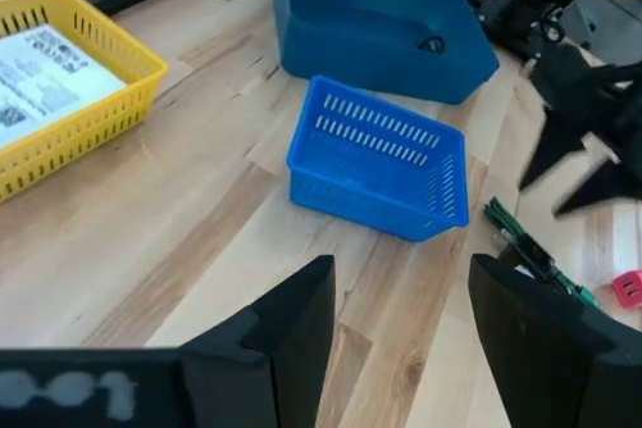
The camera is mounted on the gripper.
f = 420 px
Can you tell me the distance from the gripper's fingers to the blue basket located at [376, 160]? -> approximately 313 mm
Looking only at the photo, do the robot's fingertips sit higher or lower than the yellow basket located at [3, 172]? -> lower
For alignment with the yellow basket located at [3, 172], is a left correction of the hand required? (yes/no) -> yes
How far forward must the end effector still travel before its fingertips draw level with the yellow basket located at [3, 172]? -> approximately 139 mm
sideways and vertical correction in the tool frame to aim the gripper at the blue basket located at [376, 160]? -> left by 4 mm and down by 49 mm
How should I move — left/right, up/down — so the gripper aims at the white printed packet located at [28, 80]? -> left by 244 mm and up by 38 mm
